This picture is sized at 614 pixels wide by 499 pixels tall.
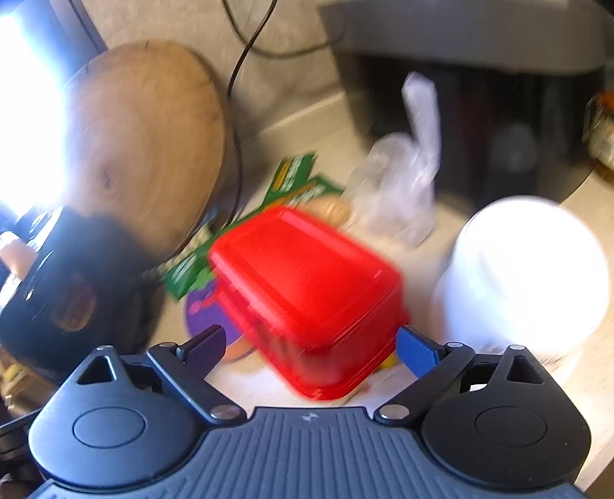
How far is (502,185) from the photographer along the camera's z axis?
0.637 feet

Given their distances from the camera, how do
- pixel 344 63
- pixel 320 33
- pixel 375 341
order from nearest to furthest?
pixel 375 341 → pixel 344 63 → pixel 320 33

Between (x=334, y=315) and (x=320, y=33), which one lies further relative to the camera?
(x=320, y=33)

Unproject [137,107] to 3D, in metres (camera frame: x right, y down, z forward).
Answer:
(-0.219, -0.192, 0.272)

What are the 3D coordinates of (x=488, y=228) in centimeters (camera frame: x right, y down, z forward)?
(11.3, -2.1, 15.7)

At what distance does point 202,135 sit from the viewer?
0.298 m

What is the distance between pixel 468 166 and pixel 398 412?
21.0 centimetres

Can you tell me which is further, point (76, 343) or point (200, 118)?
point (200, 118)

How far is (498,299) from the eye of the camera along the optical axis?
131mm

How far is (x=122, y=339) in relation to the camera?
264 mm

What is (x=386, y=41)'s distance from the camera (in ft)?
0.566

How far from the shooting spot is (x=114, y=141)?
0.948 feet

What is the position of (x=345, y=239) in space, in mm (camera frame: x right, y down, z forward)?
(25, -16, 210)

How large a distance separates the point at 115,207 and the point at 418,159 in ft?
1.251

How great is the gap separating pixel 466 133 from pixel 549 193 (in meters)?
0.102

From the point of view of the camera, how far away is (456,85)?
15.2cm

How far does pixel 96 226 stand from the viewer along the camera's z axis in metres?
0.280

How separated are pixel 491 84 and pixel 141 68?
0.371m

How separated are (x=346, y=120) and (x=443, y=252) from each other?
1.080ft

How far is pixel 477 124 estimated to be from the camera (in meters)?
0.165

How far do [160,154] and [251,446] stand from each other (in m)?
0.357

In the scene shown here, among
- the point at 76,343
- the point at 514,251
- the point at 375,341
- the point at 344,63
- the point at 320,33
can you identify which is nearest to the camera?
the point at 514,251

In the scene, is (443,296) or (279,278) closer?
(279,278)
